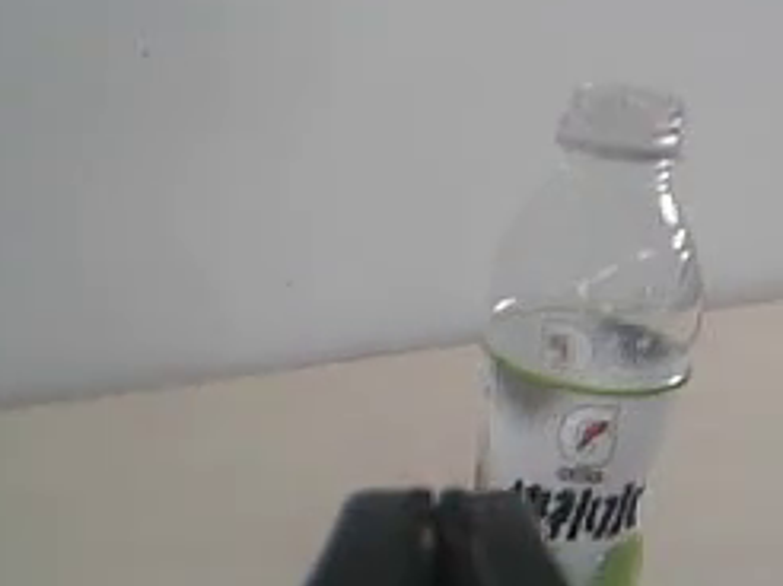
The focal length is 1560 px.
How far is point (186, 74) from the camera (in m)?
0.707
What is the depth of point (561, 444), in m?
0.499
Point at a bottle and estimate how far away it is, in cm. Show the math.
Location: (593, 355)
Edges: (481, 336), (689, 381)
Size in pixels = sqrt((689 - 481)**2 + (381 - 336)**2) = 213 px
Physical size ~ 6.9 cm
Distance from the camera = focal length * physical size / size in pixels = 1560 * 6.9 / 213 = 50.5 cm
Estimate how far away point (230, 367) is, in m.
0.788
